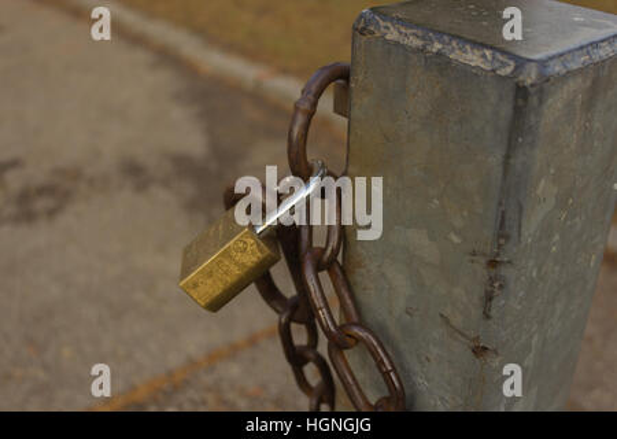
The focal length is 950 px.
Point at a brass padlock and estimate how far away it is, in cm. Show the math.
Position in the image: (235, 253)
Edge pixels: (188, 294), (325, 173)
Size in the image = sqrt((325 - 188)**2 + (294 - 173)**2) = 183 px
Real size ~ 9.4 cm
Depth = focal length * real size / size in the image = 950 * 9.4 / 183 = 48.8 cm
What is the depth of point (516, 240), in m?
0.419
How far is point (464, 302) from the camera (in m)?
0.444
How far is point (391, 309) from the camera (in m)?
0.484
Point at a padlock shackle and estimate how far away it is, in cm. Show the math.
Position in the image: (295, 198)
Edge pixels: (257, 233), (325, 168)
Size in the image = sqrt((325 - 257)**2 + (233 - 168)**2) = 94 px
Real size ~ 4.7 cm
Depth = focal length * real size / size in the image = 950 * 4.7 / 94 = 47.5 cm
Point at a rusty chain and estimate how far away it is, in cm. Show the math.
Position in the image: (313, 288)
Edge pixels: (307, 82), (332, 409)
Size in the image = sqrt((332 - 307)**2 + (409 - 82)**2) = 328 px
Real size ~ 16.8 cm
Depth = focal length * real size / size in the image = 950 * 16.8 / 328 = 48.7 cm
